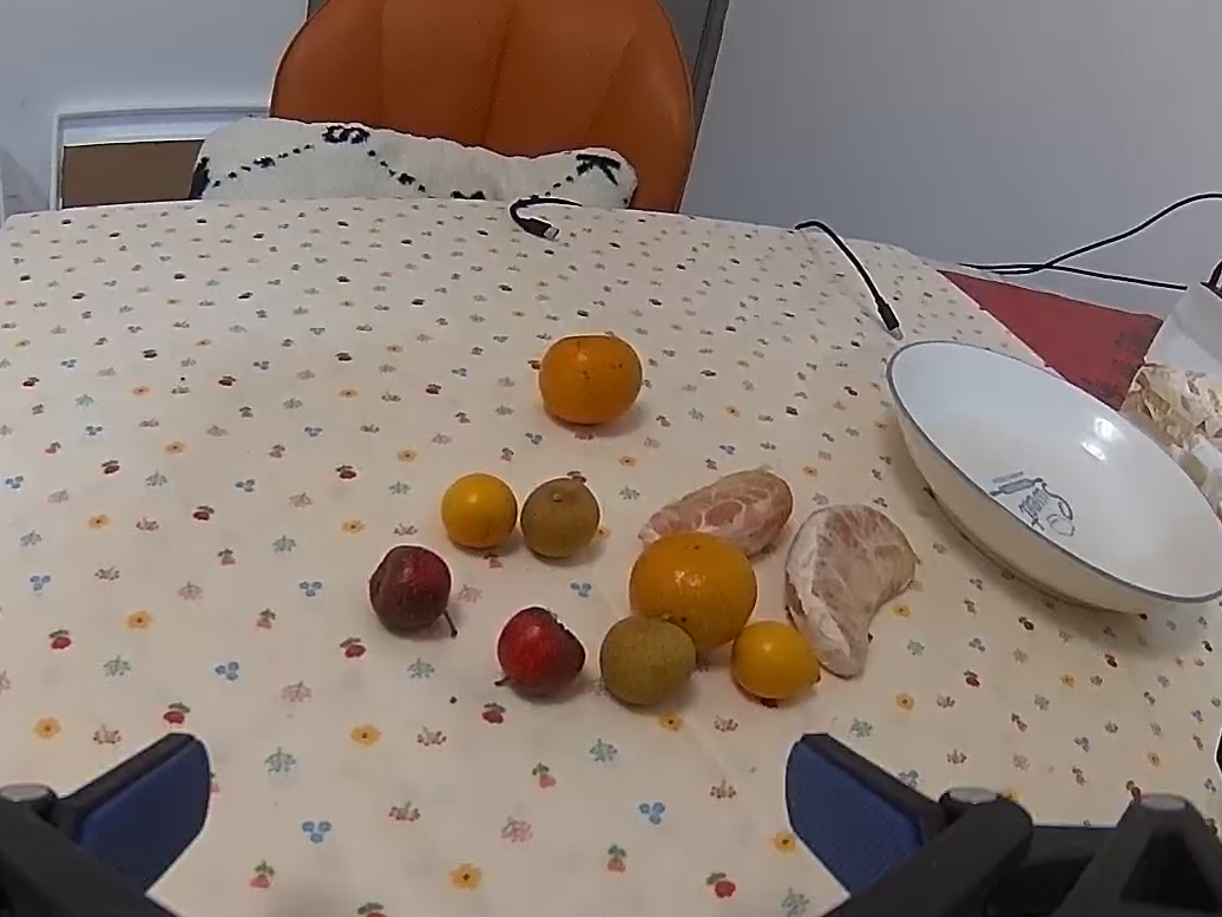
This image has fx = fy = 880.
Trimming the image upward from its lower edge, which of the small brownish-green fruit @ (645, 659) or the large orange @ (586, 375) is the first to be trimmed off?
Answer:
the small brownish-green fruit
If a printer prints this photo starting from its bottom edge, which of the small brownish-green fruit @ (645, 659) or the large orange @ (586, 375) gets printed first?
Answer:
the small brownish-green fruit
